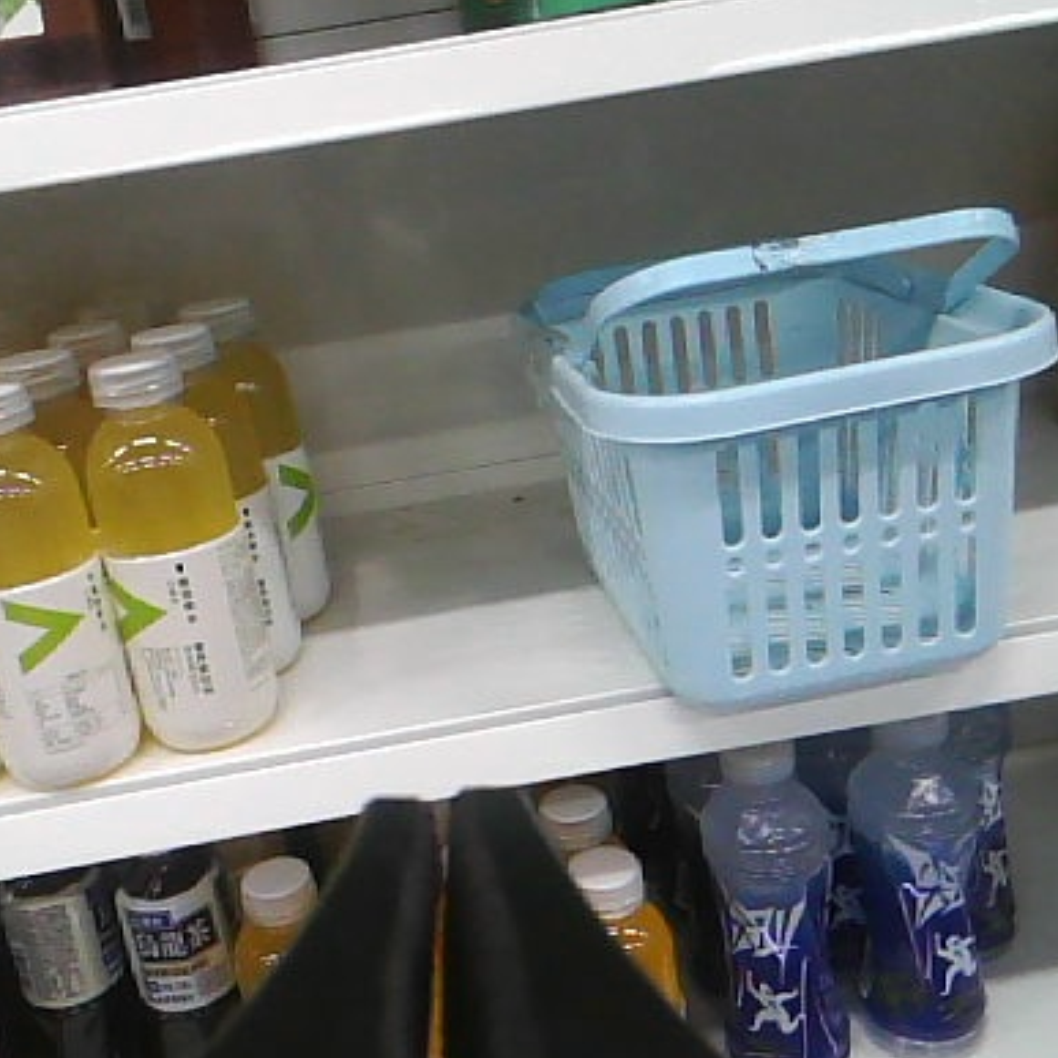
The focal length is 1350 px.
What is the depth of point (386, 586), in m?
0.806
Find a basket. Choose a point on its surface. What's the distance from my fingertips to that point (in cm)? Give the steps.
Where the fingertips would meet: at (444, 886), depth ≈ 12.0 cm
Basket: at (785, 411), depth ≈ 52.2 cm
Forward = object depth - fingertip depth = 52.2 - 12.0 = 40.2 cm
Right of the fingertips ≈ 13.3 cm
Down from the fingertips ≈ -8.3 cm
Straight-line distance = sqrt(forward^2 + right^2 + down^2) = sqrt(40.2^2 + 13.3^2 + (-8.3)^2) = 43.1 cm
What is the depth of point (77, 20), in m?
0.586
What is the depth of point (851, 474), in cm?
55.2
